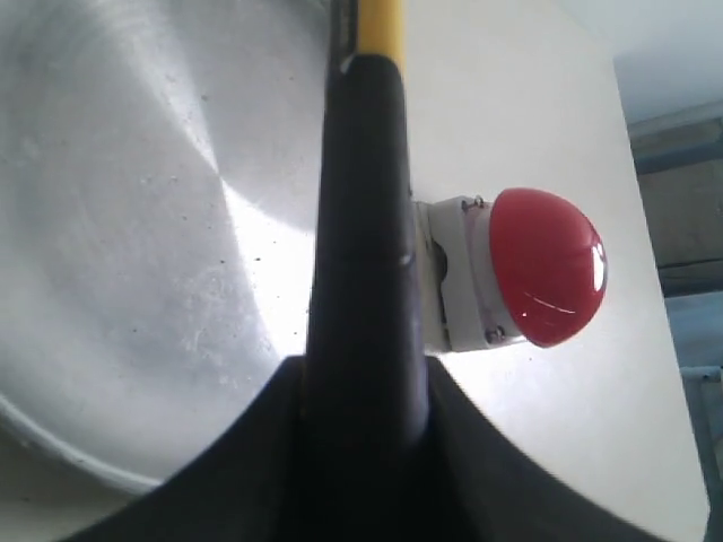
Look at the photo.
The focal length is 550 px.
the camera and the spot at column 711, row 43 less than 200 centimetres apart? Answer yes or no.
yes
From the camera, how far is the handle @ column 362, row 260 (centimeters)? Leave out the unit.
9.0
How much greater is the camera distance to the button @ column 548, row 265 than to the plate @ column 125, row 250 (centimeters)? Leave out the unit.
12.6
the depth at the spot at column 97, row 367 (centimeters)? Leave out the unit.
14.7
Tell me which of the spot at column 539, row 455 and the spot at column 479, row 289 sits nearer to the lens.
spot at column 479, row 289
